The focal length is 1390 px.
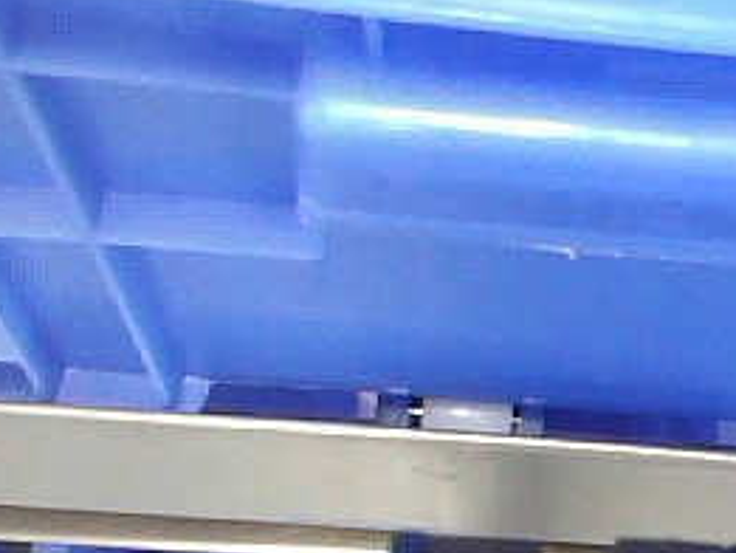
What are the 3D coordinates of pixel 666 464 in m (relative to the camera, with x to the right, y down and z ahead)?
(0.061, 0.039, 0.281)

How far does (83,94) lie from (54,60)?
0.051ft

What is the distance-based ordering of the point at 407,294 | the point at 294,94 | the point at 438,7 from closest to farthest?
the point at 438,7 < the point at 294,94 < the point at 407,294

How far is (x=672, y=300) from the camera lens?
0.249 metres

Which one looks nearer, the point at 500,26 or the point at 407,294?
the point at 500,26

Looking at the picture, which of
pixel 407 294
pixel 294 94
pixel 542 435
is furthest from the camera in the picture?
pixel 542 435

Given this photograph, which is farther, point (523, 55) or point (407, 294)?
point (407, 294)

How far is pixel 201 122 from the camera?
21.3 cm

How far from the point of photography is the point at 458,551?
113 mm

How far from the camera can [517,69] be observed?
0.186 metres

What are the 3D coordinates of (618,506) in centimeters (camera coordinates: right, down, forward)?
(5.2, 4.8, 28.2)

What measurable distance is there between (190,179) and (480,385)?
0.093m

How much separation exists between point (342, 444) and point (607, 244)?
3.84 inches

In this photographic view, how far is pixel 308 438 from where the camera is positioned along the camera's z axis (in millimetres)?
281

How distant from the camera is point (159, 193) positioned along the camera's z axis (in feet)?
0.771

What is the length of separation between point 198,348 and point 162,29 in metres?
0.106

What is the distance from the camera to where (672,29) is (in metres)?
0.170

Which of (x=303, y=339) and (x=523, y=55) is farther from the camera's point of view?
(x=303, y=339)

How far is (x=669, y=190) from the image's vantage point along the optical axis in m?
0.189

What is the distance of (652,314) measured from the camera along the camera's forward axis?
0.838 ft

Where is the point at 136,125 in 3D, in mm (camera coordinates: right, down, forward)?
(-34, -22, 216)

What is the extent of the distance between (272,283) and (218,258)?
1.3cm

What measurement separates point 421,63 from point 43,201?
77mm
